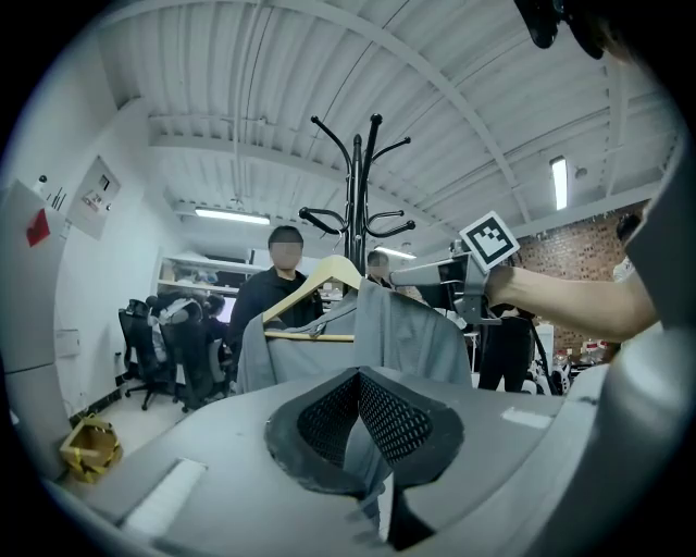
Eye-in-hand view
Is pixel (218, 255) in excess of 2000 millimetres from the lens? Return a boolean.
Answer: true
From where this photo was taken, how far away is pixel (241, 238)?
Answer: 303.3 centimetres
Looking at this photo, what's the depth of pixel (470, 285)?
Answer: 18.5 centimetres
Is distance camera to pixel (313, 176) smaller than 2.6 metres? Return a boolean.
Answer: true
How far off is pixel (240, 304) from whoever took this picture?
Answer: 66.9 centimetres
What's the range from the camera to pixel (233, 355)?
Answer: 62.9 centimetres
